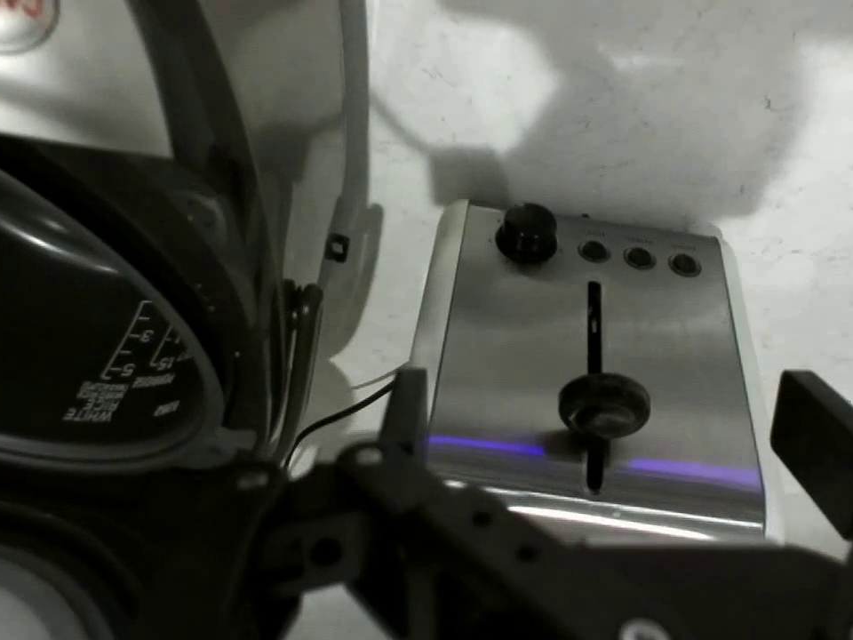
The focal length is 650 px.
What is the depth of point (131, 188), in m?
0.169
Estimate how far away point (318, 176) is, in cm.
25.7
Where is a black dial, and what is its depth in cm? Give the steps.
Position in the image: (525, 238)
Edges: (526, 204), (526, 264)
Size in the image = 264 - 204 = 60 px
Actual size: about 2.9 cm
Depth = focal length * actual size / size in the image = 650 * 2.9 / 60 = 31.4 cm
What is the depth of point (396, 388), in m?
0.144
